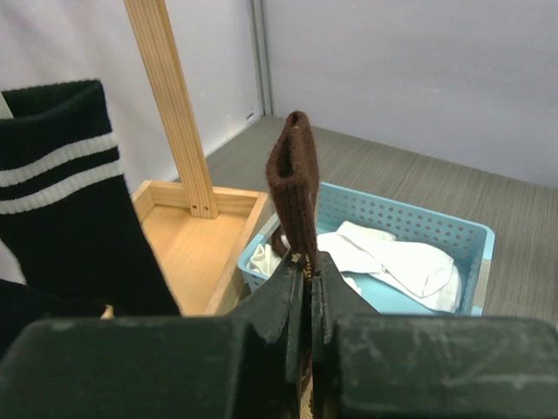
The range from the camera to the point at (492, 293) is 51 centimetres.
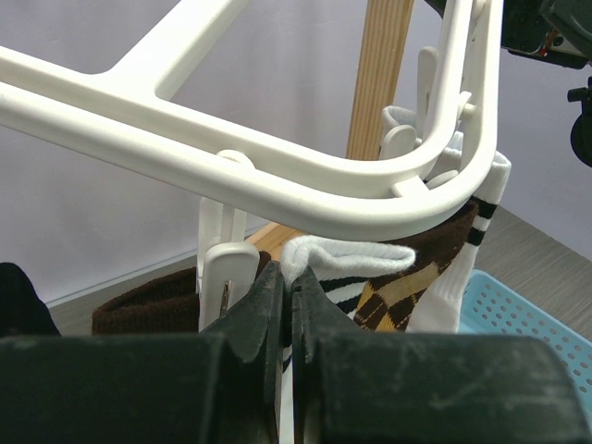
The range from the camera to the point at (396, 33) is 43 centimetres.
